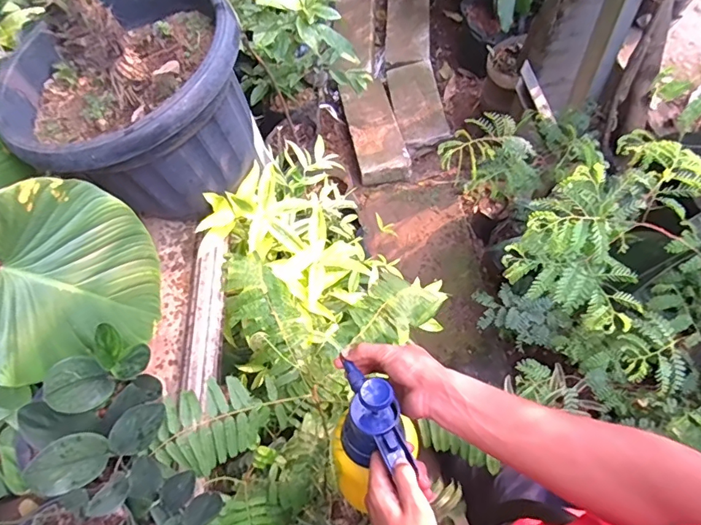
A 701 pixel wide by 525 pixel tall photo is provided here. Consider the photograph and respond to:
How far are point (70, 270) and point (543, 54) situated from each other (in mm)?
1315

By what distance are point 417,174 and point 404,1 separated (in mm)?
882

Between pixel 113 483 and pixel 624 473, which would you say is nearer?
pixel 624 473

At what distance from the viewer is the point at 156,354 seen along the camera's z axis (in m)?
0.79

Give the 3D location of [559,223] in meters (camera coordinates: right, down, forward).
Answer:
(0.284, -0.053, 0.644)

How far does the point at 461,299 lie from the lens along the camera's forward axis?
1518 mm

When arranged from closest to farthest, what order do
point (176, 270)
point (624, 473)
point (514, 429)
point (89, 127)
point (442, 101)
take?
point (624, 473) → point (514, 429) → point (89, 127) → point (176, 270) → point (442, 101)

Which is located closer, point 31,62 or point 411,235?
point 31,62

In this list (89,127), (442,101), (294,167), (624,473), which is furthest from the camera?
(442,101)

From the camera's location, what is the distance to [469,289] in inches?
60.86

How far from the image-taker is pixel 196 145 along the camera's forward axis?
0.73 metres

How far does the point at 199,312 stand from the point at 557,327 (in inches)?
28.63

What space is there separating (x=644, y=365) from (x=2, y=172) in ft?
3.25

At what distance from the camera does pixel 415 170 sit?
1825 millimetres

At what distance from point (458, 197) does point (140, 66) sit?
1225 mm

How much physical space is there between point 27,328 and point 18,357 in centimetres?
3.4

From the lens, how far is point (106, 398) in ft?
1.96

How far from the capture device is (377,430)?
0.49 metres

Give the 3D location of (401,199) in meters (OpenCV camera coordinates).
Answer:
(0.190, -0.234, 1.759)

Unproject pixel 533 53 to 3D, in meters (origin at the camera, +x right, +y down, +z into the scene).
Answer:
(0.534, -0.611, 1.381)

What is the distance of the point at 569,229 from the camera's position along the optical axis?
647 millimetres

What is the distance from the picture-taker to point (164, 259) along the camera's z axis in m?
0.88

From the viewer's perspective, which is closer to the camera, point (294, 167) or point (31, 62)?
point (31, 62)
